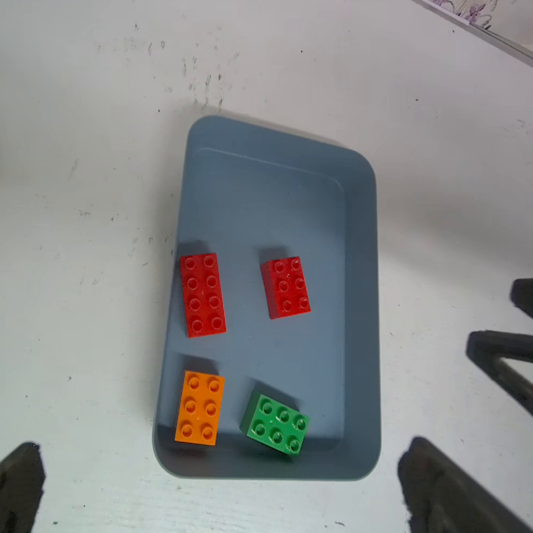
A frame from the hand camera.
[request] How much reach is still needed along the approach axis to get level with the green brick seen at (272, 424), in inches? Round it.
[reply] approx. 6 in
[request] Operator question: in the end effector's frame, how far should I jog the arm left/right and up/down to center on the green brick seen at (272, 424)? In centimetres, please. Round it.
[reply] right: 4 cm, down: 16 cm
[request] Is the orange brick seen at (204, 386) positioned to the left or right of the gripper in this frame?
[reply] left
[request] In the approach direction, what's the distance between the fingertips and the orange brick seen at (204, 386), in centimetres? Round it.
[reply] approx. 15 cm
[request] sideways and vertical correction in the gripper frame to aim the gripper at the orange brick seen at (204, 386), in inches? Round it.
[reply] left: 1 in, down: 5 in
